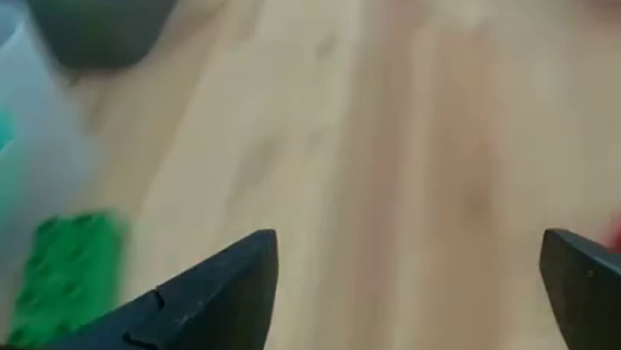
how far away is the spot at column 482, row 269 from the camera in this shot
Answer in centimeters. 20.7 cm.
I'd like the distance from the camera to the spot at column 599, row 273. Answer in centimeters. 7.9 cm.
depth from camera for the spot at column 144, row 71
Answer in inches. 12.5 in.
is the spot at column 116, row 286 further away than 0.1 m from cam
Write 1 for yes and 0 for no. 1
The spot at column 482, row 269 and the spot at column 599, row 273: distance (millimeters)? 134 mm.
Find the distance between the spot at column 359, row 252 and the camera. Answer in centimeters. 22.1 cm.
